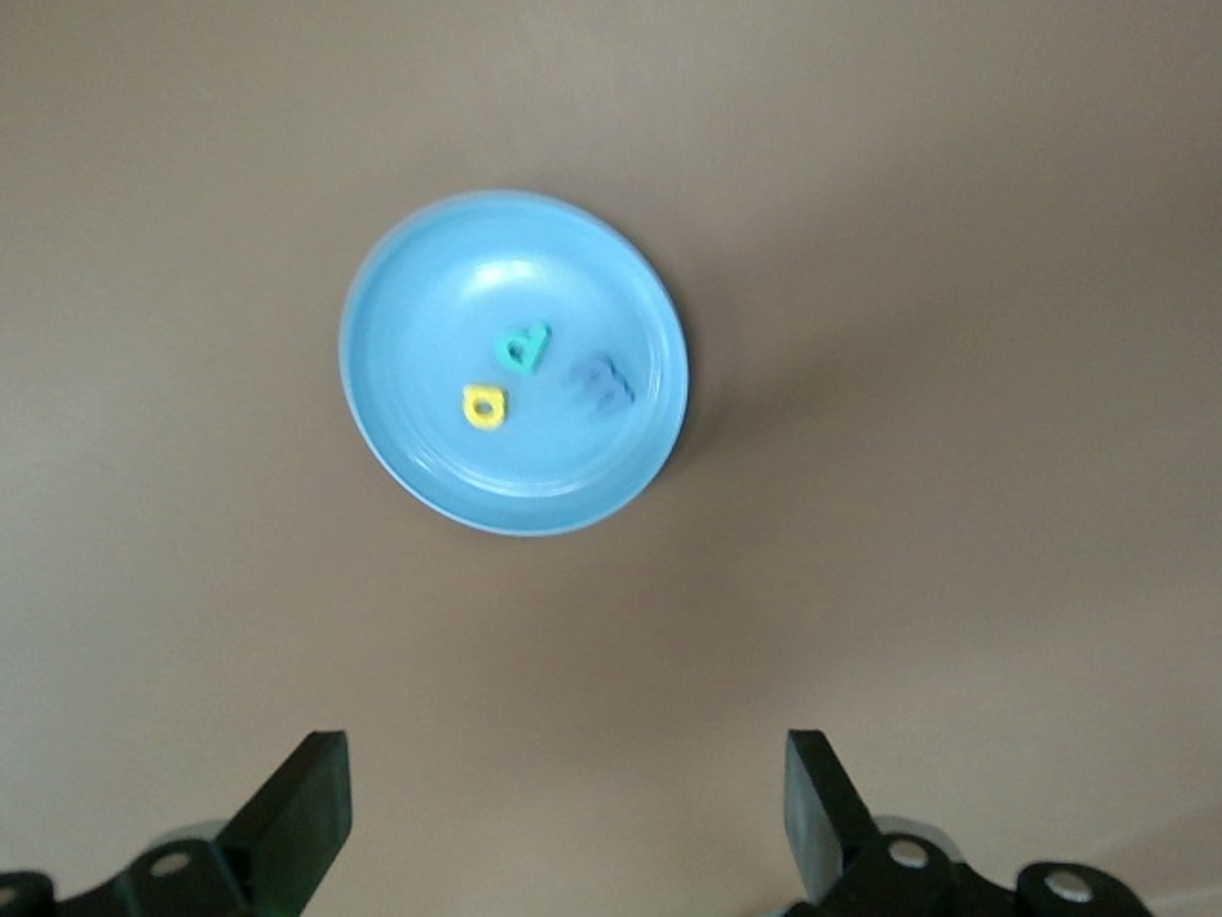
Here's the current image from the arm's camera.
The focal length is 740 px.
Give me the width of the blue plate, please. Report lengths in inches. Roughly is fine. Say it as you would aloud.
Eight inches.

